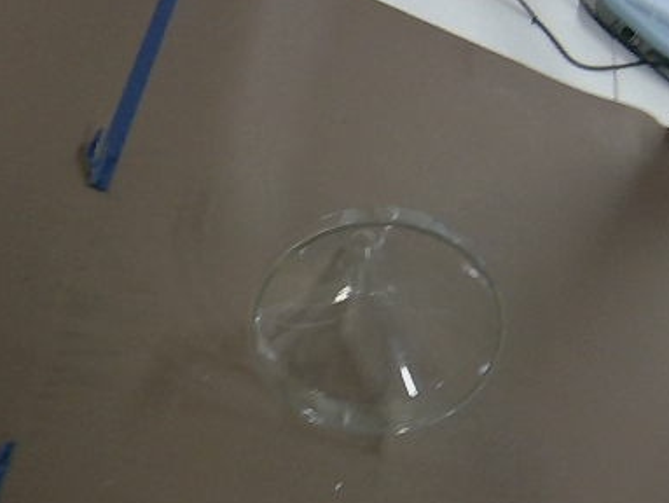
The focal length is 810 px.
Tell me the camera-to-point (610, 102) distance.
Roughly 588 mm.
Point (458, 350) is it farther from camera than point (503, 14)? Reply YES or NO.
NO.
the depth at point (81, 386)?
I'd estimate 349 mm.
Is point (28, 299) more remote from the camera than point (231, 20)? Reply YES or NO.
NO.
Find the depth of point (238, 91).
Looks like 464 mm.
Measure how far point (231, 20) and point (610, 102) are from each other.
Roughly 276 mm.
